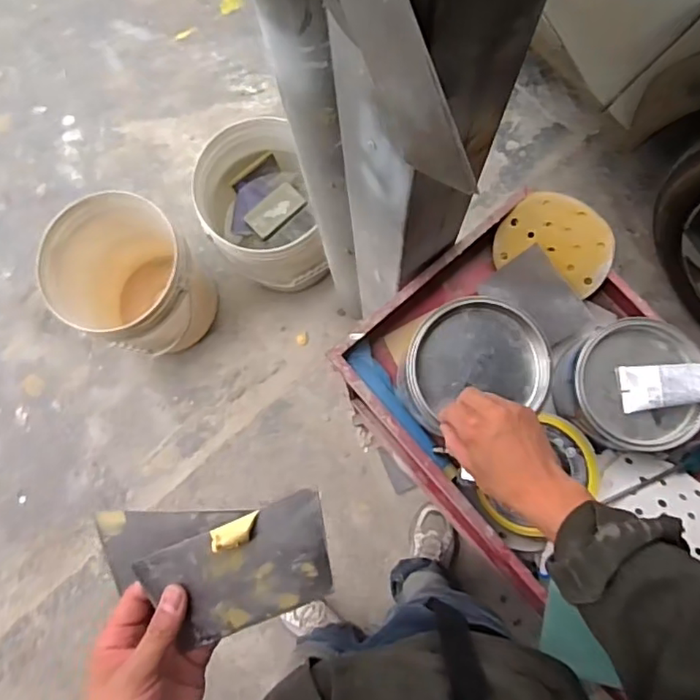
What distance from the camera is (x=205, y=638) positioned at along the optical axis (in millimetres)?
397

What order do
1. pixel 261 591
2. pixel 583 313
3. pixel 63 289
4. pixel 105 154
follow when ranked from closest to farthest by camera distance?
1. pixel 261 591
2. pixel 583 313
3. pixel 63 289
4. pixel 105 154

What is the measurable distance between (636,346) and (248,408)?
101.0cm

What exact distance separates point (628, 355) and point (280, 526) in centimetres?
50.7

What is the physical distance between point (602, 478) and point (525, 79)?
3.881ft

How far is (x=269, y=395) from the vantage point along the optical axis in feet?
4.85

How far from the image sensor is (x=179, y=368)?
1.52 m

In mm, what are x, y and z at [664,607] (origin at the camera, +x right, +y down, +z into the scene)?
(217, 178, 400)

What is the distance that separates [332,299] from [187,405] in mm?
469

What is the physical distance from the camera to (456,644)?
0.47m

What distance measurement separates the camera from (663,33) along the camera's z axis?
94.9 cm

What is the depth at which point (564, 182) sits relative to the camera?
1.50m

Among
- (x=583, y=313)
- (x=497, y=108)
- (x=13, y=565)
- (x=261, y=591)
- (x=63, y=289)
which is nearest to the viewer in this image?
(x=261, y=591)

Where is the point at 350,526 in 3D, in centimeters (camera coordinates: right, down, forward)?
(0.1, 42.2, 138.6)

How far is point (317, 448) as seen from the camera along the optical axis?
4.710 feet

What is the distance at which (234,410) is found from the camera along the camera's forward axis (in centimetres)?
149.1

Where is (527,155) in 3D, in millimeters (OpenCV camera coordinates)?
(463, -508, 1513)

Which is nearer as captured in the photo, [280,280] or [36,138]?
[280,280]

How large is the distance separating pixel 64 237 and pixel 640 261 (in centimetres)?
134.6

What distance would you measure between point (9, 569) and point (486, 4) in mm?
1641

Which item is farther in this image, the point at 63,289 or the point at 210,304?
the point at 210,304

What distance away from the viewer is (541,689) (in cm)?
46.5
